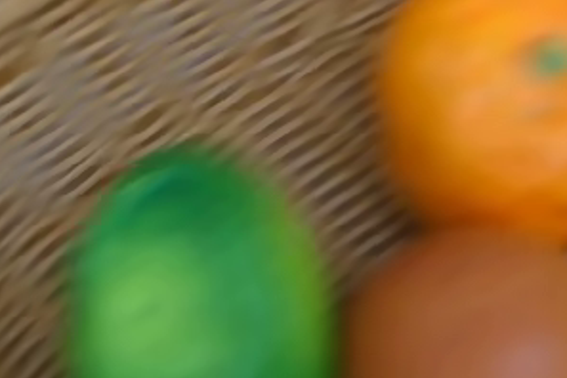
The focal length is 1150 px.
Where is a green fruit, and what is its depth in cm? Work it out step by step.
Position in the image: (199, 325)
Edge pixels: (67, 326), (331, 326)
Size in pixels = 331 - 67 = 264 px
Physical size ~ 6.0 cm
Distance = focal length * physical size / size in pixels = 1150 * 6.0 / 264 = 26.1 cm
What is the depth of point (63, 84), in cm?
30.3
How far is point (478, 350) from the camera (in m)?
0.253
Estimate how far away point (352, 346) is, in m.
0.270
